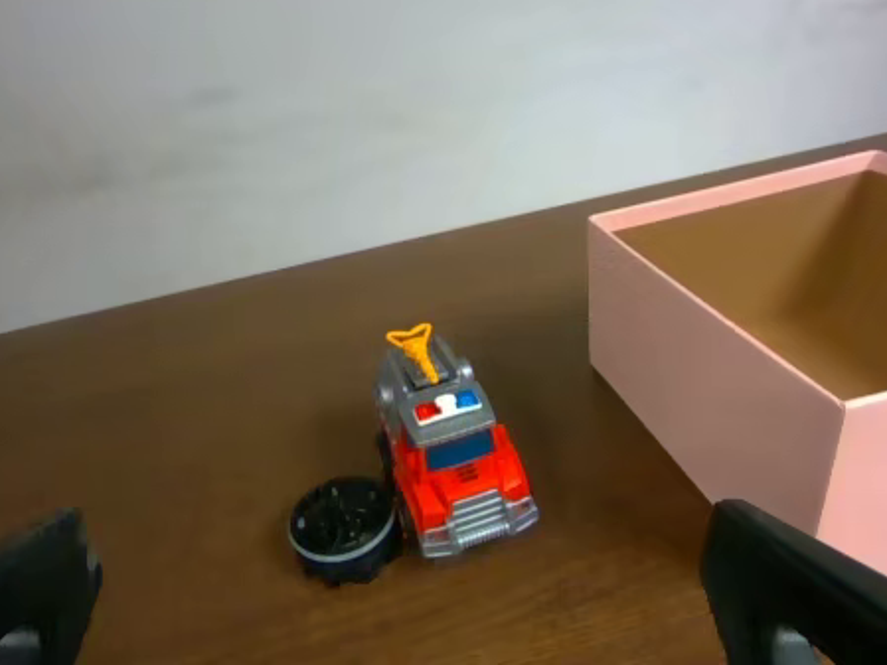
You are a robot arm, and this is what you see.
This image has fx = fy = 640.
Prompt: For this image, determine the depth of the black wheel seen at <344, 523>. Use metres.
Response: 0.305

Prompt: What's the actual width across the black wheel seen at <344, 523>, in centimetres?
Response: 5.3

